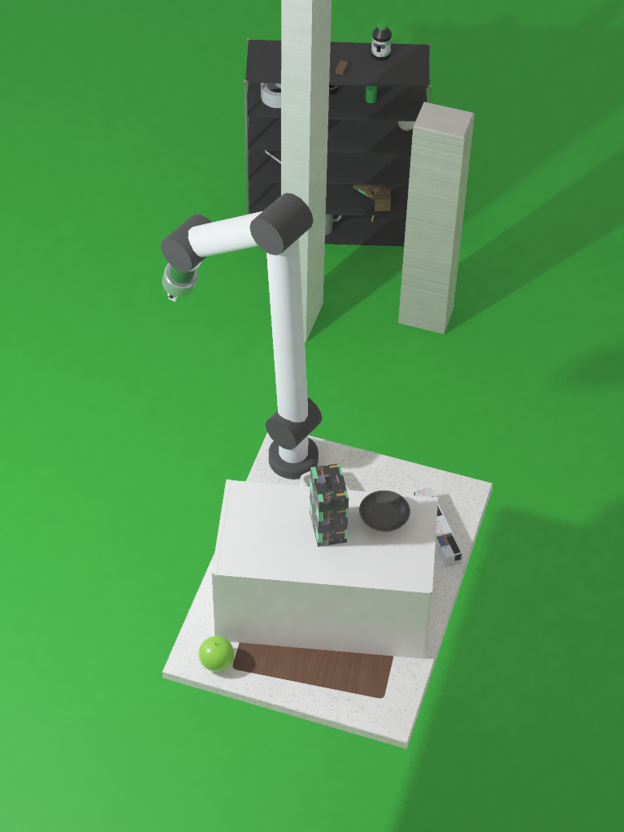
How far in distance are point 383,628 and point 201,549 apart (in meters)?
1.258

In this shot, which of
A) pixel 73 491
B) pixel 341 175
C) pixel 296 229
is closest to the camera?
pixel 296 229

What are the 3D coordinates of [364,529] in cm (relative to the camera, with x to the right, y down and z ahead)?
(11.6, 25.2, 404.1)

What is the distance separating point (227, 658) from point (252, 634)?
0.304 feet

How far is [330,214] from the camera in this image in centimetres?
590.9

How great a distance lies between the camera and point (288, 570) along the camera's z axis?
3967 mm

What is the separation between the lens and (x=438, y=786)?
4.746 meters

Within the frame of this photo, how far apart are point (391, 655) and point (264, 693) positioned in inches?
11.98

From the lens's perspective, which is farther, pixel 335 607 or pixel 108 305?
pixel 108 305

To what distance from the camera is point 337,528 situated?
3.969 metres

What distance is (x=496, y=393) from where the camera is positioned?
5.611 m

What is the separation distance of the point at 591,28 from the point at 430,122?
1845mm

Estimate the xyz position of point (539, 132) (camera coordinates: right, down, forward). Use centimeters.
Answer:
(80.1, -99.7, 638.6)

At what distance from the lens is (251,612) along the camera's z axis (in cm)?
405.7

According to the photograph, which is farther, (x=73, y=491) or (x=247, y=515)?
(x=73, y=491)

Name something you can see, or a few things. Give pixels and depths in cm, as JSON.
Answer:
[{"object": "box", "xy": [328, 504], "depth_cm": 389.6}]

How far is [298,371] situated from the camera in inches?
165.72

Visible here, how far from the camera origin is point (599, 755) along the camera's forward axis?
189.48 inches
